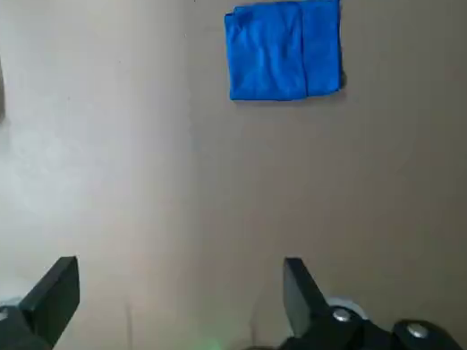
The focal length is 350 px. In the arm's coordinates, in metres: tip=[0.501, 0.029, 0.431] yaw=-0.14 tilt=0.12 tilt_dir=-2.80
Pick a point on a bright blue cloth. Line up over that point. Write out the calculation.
Bright blue cloth: at (284, 44)
Where the gripper would land: (225, 128)
Error right in the image ≈ 0.089 m
Error up in the image ≈ 0.132 m
Image right, in the arm's axes = (cos(yaw), sin(yaw)) = (cos(-0.14), sin(-0.14)) = (0.990, -0.140)
Image up, in the arm's axes = (-sin(yaw), cos(yaw)) = (0.140, 0.990)
Move = error right × image right + error up × image up = 0.089 × (0.990, -0.140) + 0.132 × (0.140, 0.990) = (0.107, 0.118) m
Goal = tip + move = (0.501, 0.029) + (0.107, 0.118) = (0.608, 0.147) m
Length of the move = √(0.107² + 0.118²) = 0.159 m
Lined up already (within 0.02 m)? 0.159 ≥ 0.02, so no
